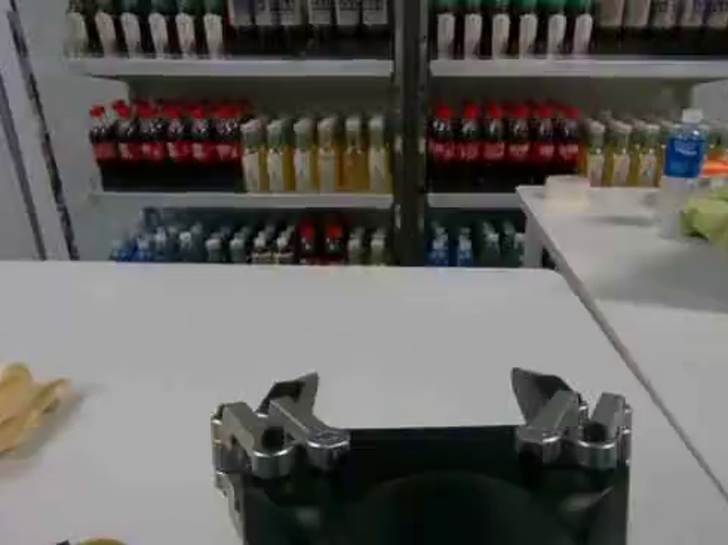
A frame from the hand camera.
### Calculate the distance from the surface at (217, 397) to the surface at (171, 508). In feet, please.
0.4 ft

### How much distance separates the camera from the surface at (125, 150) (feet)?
4.8 ft

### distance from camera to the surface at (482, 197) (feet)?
4.5 ft

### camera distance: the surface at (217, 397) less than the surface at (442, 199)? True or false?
True

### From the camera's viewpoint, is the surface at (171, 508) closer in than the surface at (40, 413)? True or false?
True

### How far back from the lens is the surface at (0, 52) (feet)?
6.5 ft

